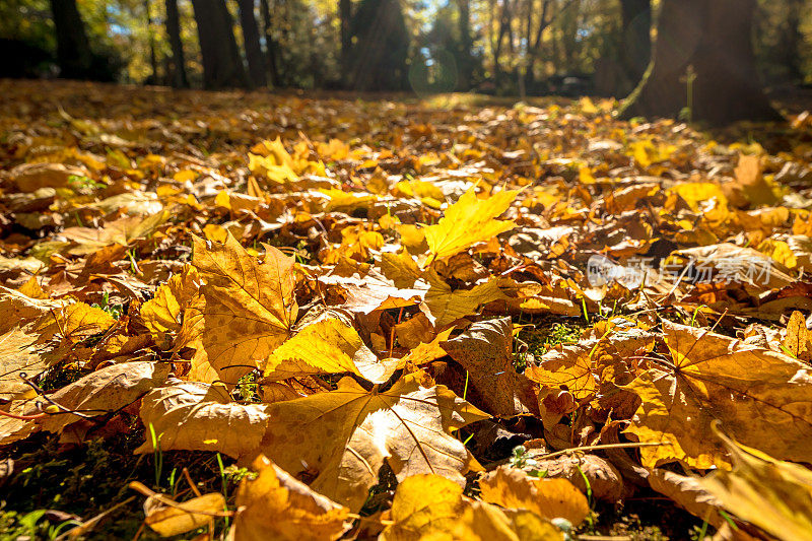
For the dry stick at (x=602, y=447) versus the yellow maple leaf at (x=243, y=305), closer to the camera is the dry stick.
Measured from the camera, the brown dry leaf at (x=369, y=435) is 31.9cm away.
